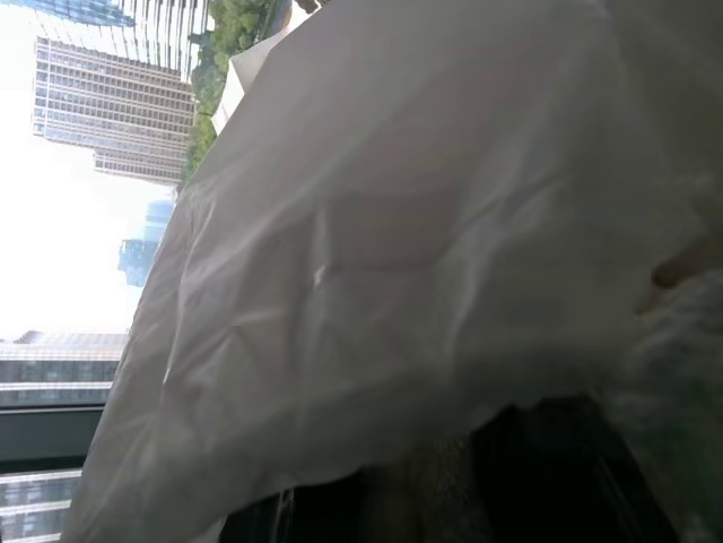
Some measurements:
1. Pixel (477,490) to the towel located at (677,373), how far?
3.4 cm.
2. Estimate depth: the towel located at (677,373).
6.0 cm.
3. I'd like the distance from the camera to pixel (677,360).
6.1 cm.
